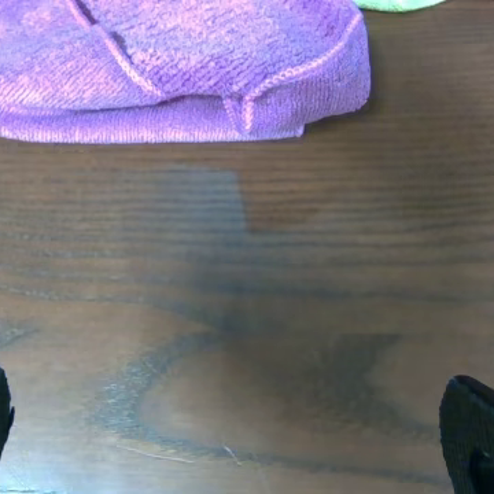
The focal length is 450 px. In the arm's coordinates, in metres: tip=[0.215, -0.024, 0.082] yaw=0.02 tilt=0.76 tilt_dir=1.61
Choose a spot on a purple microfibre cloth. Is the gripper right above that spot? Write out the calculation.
Purple microfibre cloth: pixel (41, 70)
Spot straight below the gripper: (226, 404)
Offset right in the image ≈ -0.080 m
Offset up in the image ≈ 0.136 m
Image right, in the arm's axes = (cos(yaw), sin(yaw)) = (cos(0.02), sin(0.02)) = (1.000, 0.020)
Image up, in the arm's axes = (-sin(yaw), cos(yaw)) = (-0.020, 1.000)
Move = offset right × image right + offset up × image up = -0.080 × (1.000, 0.020) + 0.136 × (-0.020, 1.000) = (-0.083, 0.134) m
Target = tip + move = (0.215, -0.024) + (-0.083, 0.134) = (0.132, 0.110) m
Length of the move = √((-0.083)² + 0.134²) = 0.158 m
Lined up (within 0.02 m)? 0.158 ≥ 0.02, so no
